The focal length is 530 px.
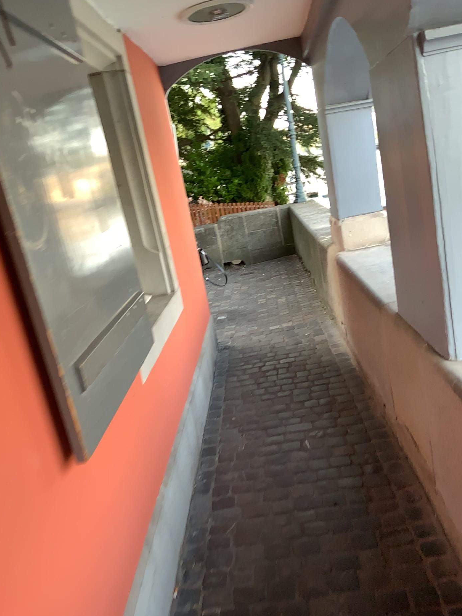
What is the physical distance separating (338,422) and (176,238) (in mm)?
1491

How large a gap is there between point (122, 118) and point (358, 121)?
5.19ft

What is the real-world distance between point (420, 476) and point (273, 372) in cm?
162

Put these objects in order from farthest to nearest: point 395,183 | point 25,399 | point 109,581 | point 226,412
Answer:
1. point 226,412
2. point 395,183
3. point 109,581
4. point 25,399

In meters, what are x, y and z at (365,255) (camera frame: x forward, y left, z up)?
(3.31, -0.84, 0.33)

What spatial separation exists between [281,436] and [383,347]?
2.55 ft

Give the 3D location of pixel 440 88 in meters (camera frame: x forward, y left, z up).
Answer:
(1.44, -0.57, 0.59)

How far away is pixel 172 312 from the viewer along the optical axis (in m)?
2.94

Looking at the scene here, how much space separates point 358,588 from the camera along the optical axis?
1.76 meters

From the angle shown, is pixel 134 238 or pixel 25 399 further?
pixel 134 238

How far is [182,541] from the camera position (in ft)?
7.04

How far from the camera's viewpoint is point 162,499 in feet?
6.67

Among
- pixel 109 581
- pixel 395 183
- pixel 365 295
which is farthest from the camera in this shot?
pixel 365 295

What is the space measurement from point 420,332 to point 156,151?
215 cm

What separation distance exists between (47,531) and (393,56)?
1.58m

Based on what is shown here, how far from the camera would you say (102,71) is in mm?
2557

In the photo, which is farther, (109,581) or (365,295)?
(365,295)

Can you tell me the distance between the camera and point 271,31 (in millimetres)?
3379

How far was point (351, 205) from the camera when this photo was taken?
145 inches

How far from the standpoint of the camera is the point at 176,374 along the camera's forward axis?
2.76m

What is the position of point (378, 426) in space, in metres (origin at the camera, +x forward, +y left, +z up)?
(2.72, -0.76, -0.61)

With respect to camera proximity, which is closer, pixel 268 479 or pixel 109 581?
pixel 109 581

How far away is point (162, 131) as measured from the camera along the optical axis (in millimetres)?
3527
